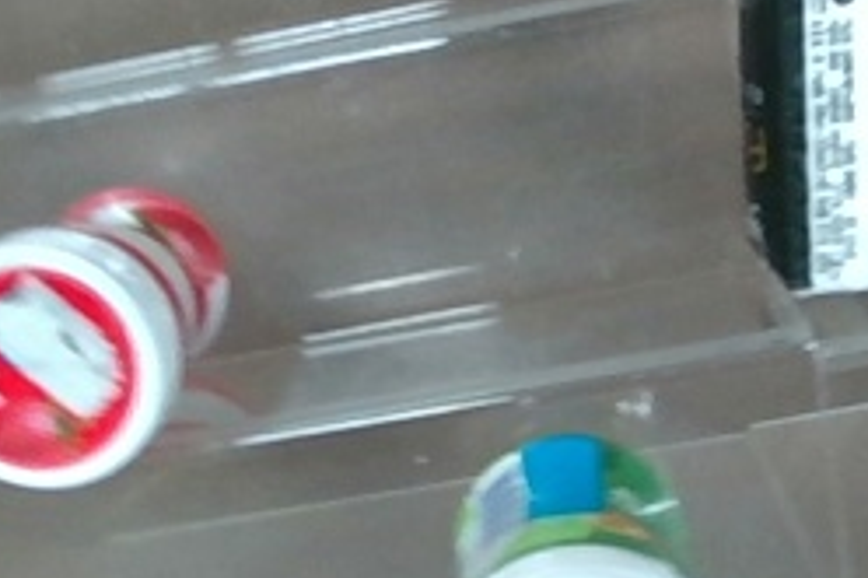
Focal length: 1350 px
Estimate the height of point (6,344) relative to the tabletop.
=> Approx. 0.172 metres
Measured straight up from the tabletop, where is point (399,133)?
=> Approx. 0.000 metres
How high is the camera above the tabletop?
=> Approx. 0.443 metres
